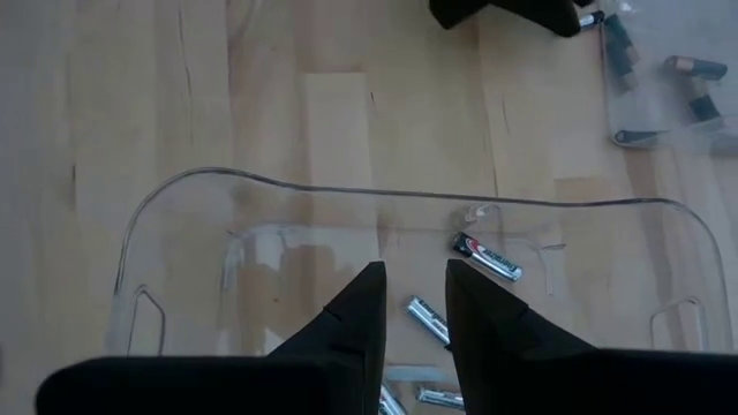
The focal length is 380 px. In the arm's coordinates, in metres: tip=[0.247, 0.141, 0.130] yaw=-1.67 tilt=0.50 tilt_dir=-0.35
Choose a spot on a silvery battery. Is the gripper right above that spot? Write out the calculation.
Silvery battery: pixel (419, 309)
Going straight down, the gripper lands at: (361, 263)
Gap right in the picture ~ 0.035 m
Gap up in the picture ~ -0.029 m
Picture right, in the arm's axes = (cos(yaw), sin(yaw)) = (cos(-1.67), sin(-1.67)) = (-0.099, -0.995)
Picture up, in the arm's axes = (-sin(yaw), cos(yaw)) = (0.995, -0.099)
Move = gap right * picture right + gap up * picture up = 0.035 * (-0.099, -0.995) + (-0.029) * (0.995, -0.099) = (-0.032, -0.032) m
New position = tip + move = (0.247, 0.141) + (-0.032, -0.032) = (0.215, 0.109) m
Length of the move = sqrt((-0.032)**2 + (-0.032)**2) = 0.045 m
Lined up (within 0.02 m)? 0.045 >= 0.02, so no
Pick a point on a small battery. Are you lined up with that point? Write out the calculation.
Small battery: pixel (492, 263)
Going straight down, the gripper lands at: (361, 263)
Gap right in the picture ~ 0.086 m
Gap up in the picture ~ 0.000 m
Picture right, in the arm's axes = (cos(yaw), sin(yaw)) = (cos(-1.67), sin(-1.67)) = (-0.099, -0.995)
Picture up, in the arm's axes = (-sin(yaw), cos(yaw)) = (0.995, -0.099)
Move = gap right * picture right + gap up * picture up = 0.086 * (-0.099, -0.995) + 0.000 * (0.995, -0.099) = (-0.009, -0.086) m
New position = tip + move = (0.247, 0.141) + (-0.009, -0.086) = (0.238, 0.055) m
Length of the move = sqrt((-0.009)**2 + (-0.086)**2) = 0.086 m
Lined up (within 0.02 m)? 0.086 >= 0.02, so no
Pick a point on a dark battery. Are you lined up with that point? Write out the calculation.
Dark battery: pixel (693, 67)
Going straight down, the gripper lands at: (361, 263)
Gap right in the picture ~ 0.282 m
Gap up in the picture ~ 0.163 m
Picture right, in the arm's axes = (cos(yaw), sin(yaw)) = (cos(-1.67), sin(-1.67)) = (-0.099, -0.995)
Picture up, in the arm's axes = (-sin(yaw), cos(yaw)) = (0.995, -0.099)
Move = gap right * picture right + gap up * picture up = 0.282 * (-0.099, -0.995) + 0.163 * (0.995, -0.099) = (0.134, -0.297) m
New position = tip + move = (0.247, 0.141) + (0.134, -0.297) = (0.381, -0.156) m
Length of the move = sqrt(0.134**2 + (-0.297)**2) = 0.326 m
Lined up (within 0.02 m)? 0.326 >= 0.02, so no
